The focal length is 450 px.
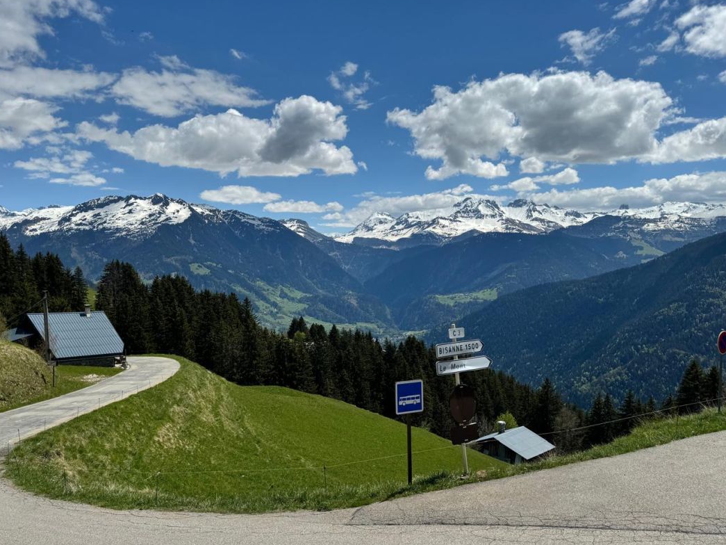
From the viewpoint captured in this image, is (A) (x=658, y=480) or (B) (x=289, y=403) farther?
(B) (x=289, y=403)

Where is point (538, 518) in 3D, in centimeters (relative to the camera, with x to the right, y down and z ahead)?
(457, 641, 1158)

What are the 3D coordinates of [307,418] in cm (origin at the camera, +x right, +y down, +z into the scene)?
(-680, 1811, 5542)

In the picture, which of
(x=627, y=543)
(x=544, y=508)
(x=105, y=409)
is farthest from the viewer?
(x=105, y=409)

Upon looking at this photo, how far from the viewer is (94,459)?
27087 mm

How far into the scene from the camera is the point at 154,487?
88.4 feet

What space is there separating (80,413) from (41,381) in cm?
1316

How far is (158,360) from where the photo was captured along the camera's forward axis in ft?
212

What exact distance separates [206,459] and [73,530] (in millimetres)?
22132

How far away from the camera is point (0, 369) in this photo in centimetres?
3814

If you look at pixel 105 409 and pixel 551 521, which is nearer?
pixel 551 521

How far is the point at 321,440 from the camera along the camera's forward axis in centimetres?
4966

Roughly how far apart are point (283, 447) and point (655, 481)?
35697 mm

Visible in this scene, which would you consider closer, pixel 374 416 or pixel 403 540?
pixel 403 540

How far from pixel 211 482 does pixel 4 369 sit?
22.4 m

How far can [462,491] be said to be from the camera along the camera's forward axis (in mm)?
14456

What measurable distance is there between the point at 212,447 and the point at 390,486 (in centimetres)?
2590

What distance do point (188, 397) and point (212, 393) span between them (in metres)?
5.68

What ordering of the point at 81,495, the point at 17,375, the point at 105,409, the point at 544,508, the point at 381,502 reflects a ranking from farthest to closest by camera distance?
the point at 17,375
the point at 105,409
the point at 81,495
the point at 381,502
the point at 544,508

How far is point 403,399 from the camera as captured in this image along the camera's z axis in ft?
56.3

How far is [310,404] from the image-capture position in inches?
2443

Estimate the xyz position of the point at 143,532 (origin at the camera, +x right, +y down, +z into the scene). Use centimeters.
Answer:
(-648, 770, 1331)

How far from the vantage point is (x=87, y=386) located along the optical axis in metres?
44.9
